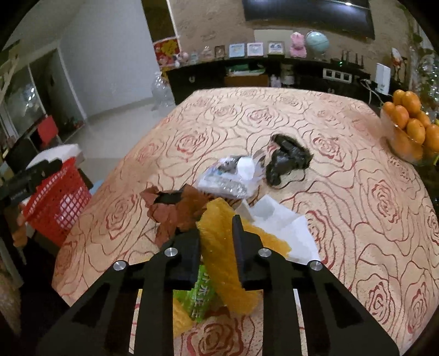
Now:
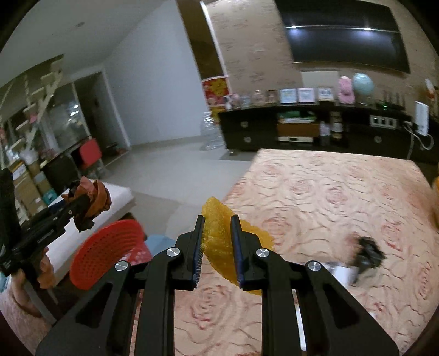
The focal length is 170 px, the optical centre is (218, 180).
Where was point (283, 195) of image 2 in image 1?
[205, 118]
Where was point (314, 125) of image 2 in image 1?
[263, 76]
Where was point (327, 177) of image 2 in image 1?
[254, 103]
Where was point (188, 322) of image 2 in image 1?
[103, 234]
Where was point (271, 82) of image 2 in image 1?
[222, 40]
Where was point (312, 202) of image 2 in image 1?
[233, 120]
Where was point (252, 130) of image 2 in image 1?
[200, 85]
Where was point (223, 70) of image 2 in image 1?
[175, 31]
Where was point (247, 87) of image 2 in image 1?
[198, 45]
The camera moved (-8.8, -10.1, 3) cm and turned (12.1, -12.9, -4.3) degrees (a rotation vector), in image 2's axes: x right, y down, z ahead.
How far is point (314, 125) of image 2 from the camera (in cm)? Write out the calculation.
In image 1: (263, 76)
Lens distortion: too large to triangulate
Estimated depth ≈ 111.4 cm
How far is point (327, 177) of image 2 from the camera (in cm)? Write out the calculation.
In image 1: (254, 103)
Lens distortion: too large to triangulate
Estimated depth ≈ 39.2 cm
